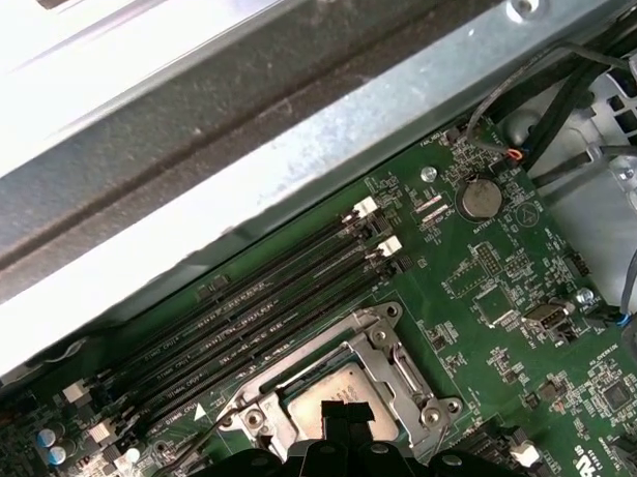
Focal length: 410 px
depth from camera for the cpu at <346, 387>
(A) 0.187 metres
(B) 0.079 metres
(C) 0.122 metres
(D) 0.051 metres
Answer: (A)
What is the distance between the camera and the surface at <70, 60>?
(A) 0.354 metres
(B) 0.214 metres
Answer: (B)
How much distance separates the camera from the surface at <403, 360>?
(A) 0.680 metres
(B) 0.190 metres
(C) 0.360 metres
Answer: (B)
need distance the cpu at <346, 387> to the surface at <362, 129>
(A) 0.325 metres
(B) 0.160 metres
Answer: (B)
